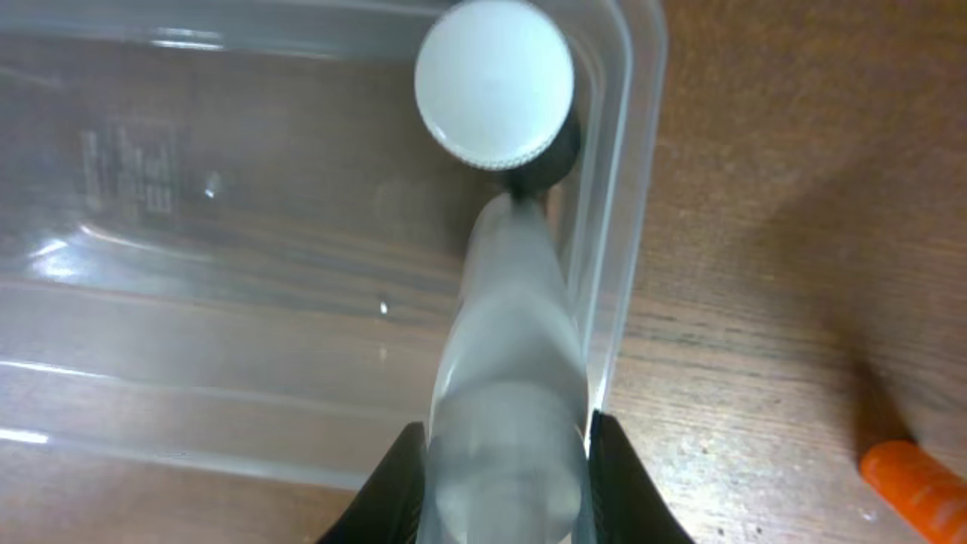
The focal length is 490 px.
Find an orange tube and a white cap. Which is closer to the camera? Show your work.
Orange tube: at (925, 491), depth ≈ 19.4 cm
White cap: at (494, 68), depth ≈ 8.3 cm
Depths: 8.3 < 19.4
Closer to the camera: white cap
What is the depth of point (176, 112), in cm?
21.0
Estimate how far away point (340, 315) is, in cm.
22.7
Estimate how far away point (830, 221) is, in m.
0.20
